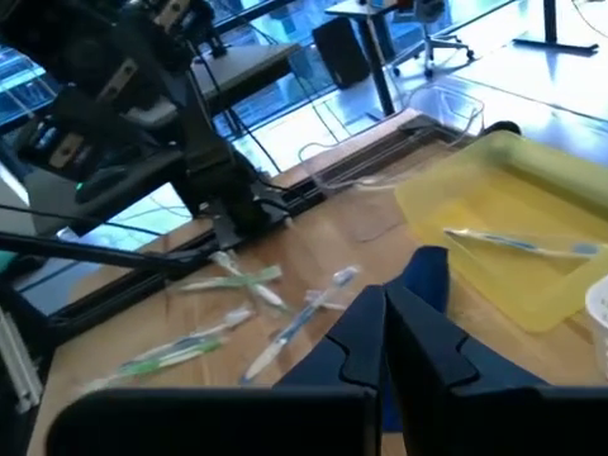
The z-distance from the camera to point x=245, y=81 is 110cm.
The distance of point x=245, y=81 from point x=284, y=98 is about 270cm.
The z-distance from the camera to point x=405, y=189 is 53cm.
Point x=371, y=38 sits 240cm from the camera.
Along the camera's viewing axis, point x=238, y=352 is 51cm out.
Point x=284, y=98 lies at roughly 368cm from the camera.
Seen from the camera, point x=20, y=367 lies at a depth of 61cm.
